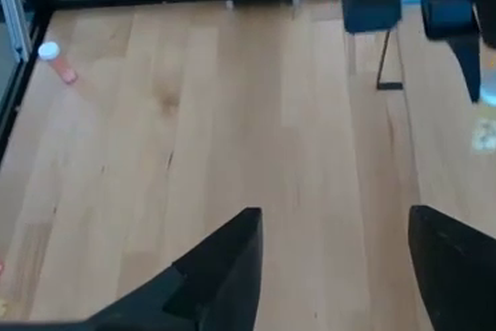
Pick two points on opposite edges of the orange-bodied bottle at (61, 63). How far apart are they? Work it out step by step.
Actual size ≈ 6.8 cm
Opposite edges: (42, 44), (77, 79)
Size in the image = √((77 − 42)² + (79 − 44)²) = 49 px
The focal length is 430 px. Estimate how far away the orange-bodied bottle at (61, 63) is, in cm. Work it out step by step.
Depth = focal length × actual size / size in the image = 430 × 6.8 / 49 = 59.7 cm
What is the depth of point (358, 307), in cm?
45.6
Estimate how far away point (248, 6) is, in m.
0.69
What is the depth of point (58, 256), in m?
0.50
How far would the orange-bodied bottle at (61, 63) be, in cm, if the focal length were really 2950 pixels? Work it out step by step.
Depth = focal length × actual size / size in the image = 2950 × 6.8 / 49 = 409.4 cm
